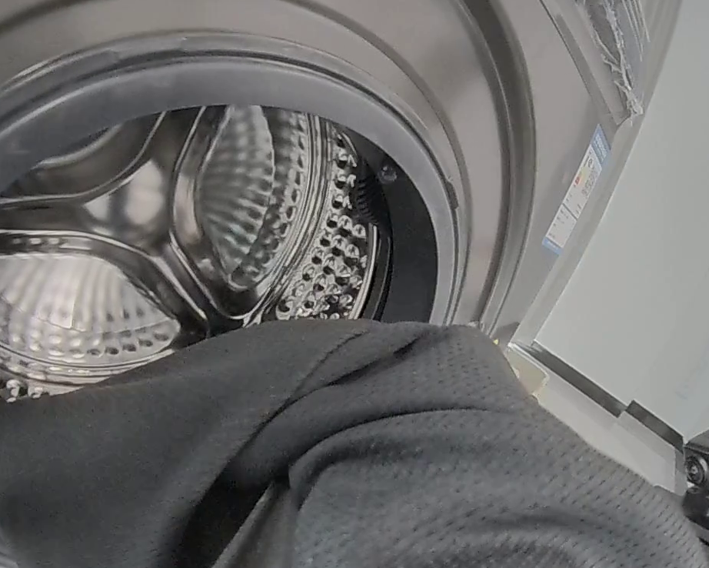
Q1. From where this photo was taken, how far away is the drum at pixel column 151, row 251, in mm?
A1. 419 millimeters

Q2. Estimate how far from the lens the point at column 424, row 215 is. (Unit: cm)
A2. 22.2 centimeters

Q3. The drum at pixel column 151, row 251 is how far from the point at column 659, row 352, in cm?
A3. 255.0 centimeters

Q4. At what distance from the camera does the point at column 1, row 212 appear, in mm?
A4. 300 millimeters

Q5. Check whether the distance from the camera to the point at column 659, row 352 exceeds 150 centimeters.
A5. yes

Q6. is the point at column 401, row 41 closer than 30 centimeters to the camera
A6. yes

